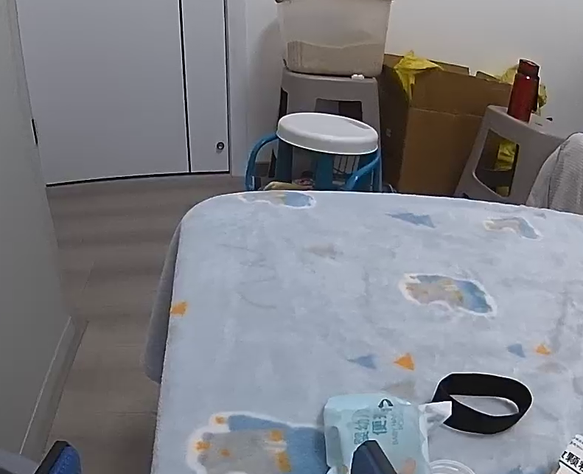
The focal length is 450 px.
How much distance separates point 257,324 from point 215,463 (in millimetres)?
124

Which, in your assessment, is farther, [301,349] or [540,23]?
[540,23]

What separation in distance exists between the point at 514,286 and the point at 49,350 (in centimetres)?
80.9

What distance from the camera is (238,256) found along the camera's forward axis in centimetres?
41.4

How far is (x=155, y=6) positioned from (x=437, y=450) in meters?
1.68

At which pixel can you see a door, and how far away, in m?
[125,11], 1.462 m

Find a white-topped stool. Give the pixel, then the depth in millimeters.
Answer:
[328, 136], 1077 millimeters

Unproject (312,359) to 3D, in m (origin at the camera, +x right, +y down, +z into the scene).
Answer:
(0.015, 0.082, 0.301)

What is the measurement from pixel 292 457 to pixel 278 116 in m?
1.49

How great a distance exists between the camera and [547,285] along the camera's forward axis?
42.4cm

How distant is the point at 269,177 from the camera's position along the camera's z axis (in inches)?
56.78

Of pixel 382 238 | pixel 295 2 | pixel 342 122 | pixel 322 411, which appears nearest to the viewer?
pixel 322 411

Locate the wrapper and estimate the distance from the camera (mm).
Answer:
[378,423], 213 mm

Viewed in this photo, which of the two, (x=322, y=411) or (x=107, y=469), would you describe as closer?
(x=322, y=411)

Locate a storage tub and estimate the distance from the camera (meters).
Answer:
(335,29), 1.362 meters

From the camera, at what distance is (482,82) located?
54.94 inches

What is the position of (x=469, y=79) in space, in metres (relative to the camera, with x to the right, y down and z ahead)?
(0.602, -0.550, 1.384)

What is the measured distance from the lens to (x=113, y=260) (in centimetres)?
124.7

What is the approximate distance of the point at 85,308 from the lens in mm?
1044

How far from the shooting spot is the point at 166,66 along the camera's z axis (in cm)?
159.3

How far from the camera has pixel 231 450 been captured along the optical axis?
0.23 m
